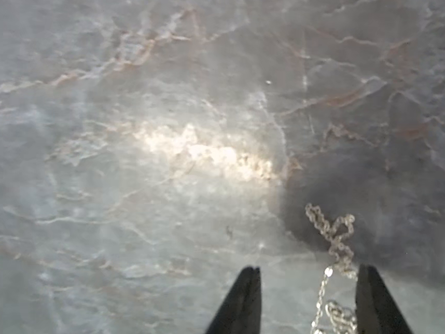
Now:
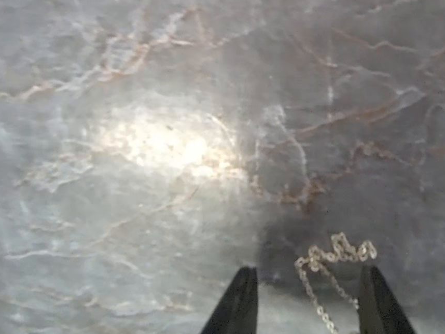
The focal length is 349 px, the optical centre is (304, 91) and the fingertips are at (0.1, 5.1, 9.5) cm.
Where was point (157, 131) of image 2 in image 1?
[160, 114]
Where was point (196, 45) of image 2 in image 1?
[192, 40]
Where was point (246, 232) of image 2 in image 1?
[235, 204]
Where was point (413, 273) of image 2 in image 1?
[383, 246]
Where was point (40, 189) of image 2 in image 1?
[65, 163]
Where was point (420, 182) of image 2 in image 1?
[385, 162]
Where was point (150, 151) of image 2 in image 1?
[154, 131]
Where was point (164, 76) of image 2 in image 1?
[166, 66]
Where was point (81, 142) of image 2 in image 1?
[99, 123]
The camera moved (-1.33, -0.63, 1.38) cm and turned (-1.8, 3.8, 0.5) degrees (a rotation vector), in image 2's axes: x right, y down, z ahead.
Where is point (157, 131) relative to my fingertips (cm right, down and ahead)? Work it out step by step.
Same point in image 1: (160, 114)
Lens distortion: small
With the camera's turn undone = (160, 114) rotated by (1.8, -3.8, -0.5) degrees = (133, 105)
Disparity in y = 105 - 131 = -26 px
Pixels from centre = 105 - 91 = 14 px
Depth = (focal length × move down - pixels from centre × move ahead) / disparity = (349 × (-0.63) - 14 × 1.38) / (-26) = (-219.87 - 19.32) / (-26) = -239.19 / (-26) = 9.2 cm
Right of the camera = (x - centre x) × depth / focal length = (157 - 304) × 9.2 / 349 = -3.9 cm
Down from the camera = (y - centre y) × depth / focal length = (131 - 91) × 9.2 / 349 = 1.1 cm
Offset = (right, down, depth) - fingertips = (-3.9, 1.1, 9.2) - (0.1, 5.1, 9.5) = (-4.0, -4.0, -0.3) cm
Between the fingers? no
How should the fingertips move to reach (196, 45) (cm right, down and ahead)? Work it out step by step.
Same point in image 1: (192, 40)
Lens distortion: small
With the camera's turn undone = (192, 40) rotated by (1.8, -3.8, -0.5) degrees = (165, 28)
Disparity in x = 165 - 196 = -31 px
Pixels from centre = 165 - 304 = -139 px
Depth = (focal length × move right - pixels from centre × move ahead) / disparity = (349 × (-1.33) - (-139) × 1.38) / (-31) = (-464.17 - (-191.82)) / (-31) = -272.35 / (-31) = 8.8 cm
Right of the camera = (x - centre x) × depth / focal length = (196 - 304) × 8.8 / 349 = -2.7 cm
Down from the camera = (y - centre y) × depth / focal length = (45 - 91) × 8.8 / 349 = -1.2 cm
Offset = (right, down, depth) - fingertips = (-2.7, -1.2, 8.8) - (0.1, 5.1, 9.5) = (-2.8, -6.3, -0.7) cm
Between the fingers? no
